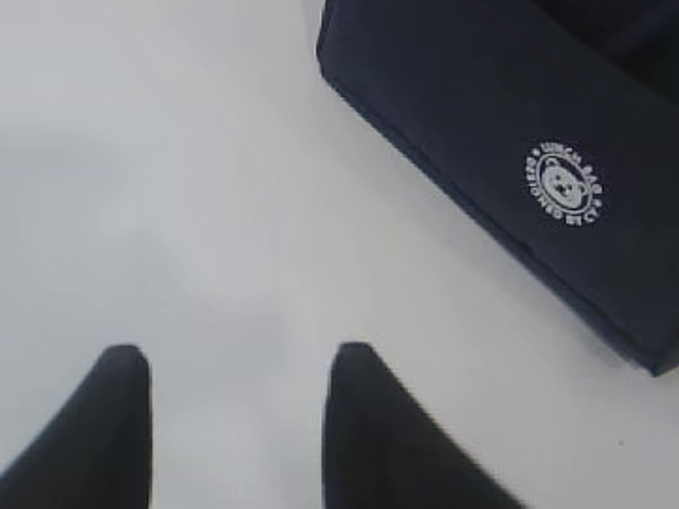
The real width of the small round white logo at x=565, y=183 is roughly 0.024 metres.
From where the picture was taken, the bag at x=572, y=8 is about 0.227 metres away.
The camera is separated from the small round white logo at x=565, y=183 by 0.247 metres.
